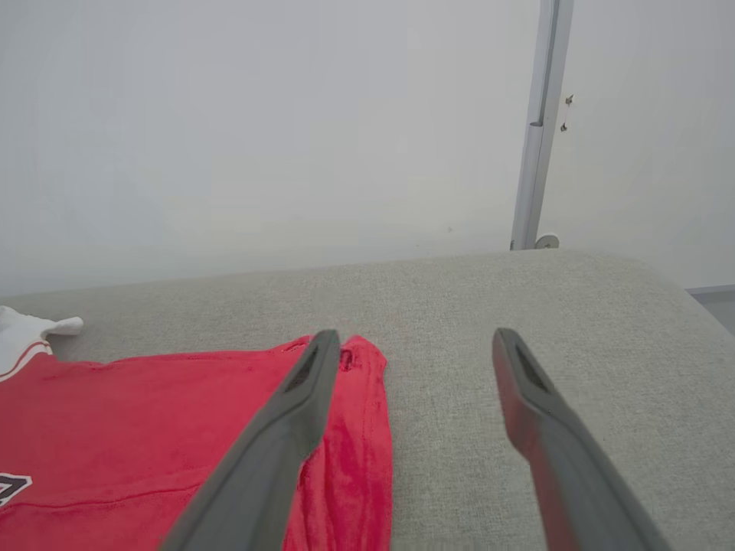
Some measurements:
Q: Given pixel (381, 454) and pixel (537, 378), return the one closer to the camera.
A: pixel (537, 378)
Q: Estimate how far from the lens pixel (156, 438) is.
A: 0.268 metres
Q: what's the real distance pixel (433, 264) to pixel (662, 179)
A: 0.532 metres
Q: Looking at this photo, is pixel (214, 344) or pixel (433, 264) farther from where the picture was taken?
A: pixel (433, 264)
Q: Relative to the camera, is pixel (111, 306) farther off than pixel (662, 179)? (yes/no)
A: no
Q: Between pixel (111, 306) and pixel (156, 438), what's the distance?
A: 0.207 metres
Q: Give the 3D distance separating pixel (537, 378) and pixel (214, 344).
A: 0.313 metres
